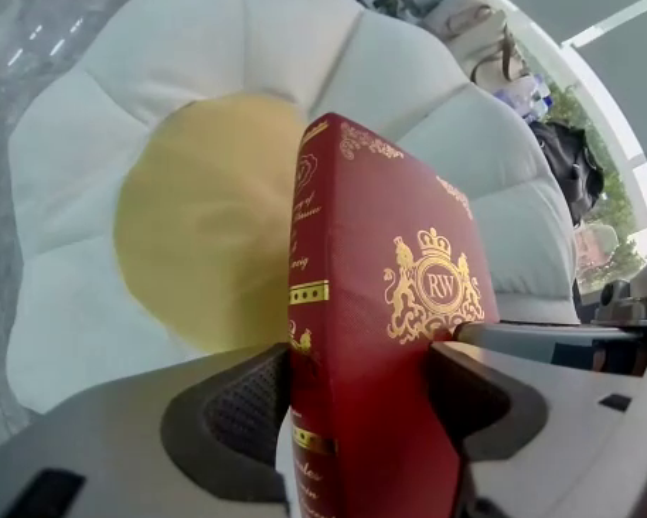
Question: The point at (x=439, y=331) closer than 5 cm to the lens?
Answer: no

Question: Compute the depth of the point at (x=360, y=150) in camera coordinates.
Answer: 9.8 cm

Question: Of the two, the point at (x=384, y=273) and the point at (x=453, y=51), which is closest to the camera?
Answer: the point at (x=384, y=273)

